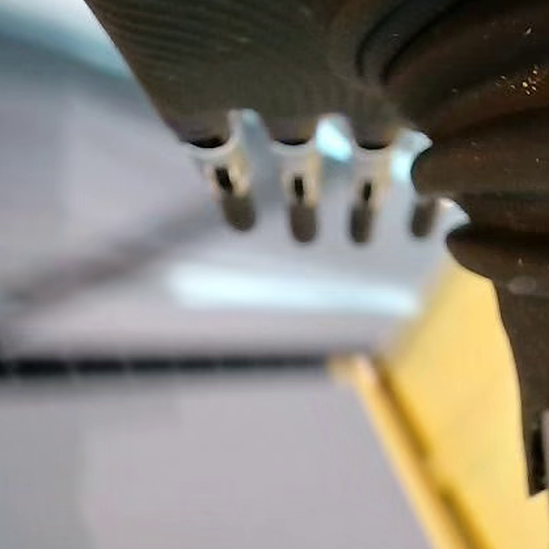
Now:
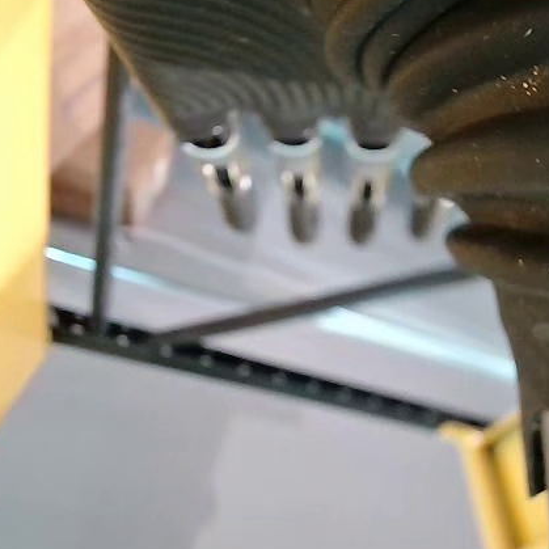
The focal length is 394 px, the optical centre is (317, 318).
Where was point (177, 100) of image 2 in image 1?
on the gripper
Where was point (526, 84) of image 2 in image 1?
on the gripper
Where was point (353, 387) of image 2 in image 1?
[228, 355]
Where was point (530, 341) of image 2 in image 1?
on the gripper
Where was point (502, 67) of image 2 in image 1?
on the gripper
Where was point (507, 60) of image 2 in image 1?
on the gripper
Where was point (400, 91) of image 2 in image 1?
on the gripper
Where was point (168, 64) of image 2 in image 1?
on the gripper
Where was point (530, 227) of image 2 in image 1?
on the gripper
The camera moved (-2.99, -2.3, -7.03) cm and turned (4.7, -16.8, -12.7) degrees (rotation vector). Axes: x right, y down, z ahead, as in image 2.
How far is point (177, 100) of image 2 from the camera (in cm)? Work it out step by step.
Same point in image 1: it moves with the camera, so can't triangulate
Estimated depth ≈ 9.2 cm
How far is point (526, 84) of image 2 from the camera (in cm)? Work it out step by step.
Same point in image 1: it moves with the camera, so can't triangulate
Estimated depth ≈ 5.7 cm
